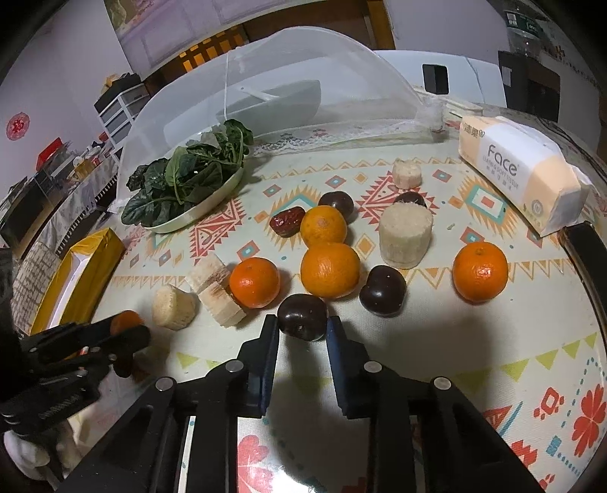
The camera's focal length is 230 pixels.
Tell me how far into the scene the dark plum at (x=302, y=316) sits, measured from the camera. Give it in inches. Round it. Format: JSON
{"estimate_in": 5}

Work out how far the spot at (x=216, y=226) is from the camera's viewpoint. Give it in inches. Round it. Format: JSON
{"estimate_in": 9}

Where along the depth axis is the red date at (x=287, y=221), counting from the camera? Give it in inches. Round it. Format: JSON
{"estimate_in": 7}

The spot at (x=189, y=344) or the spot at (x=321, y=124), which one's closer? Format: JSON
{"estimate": "spot at (x=189, y=344)"}

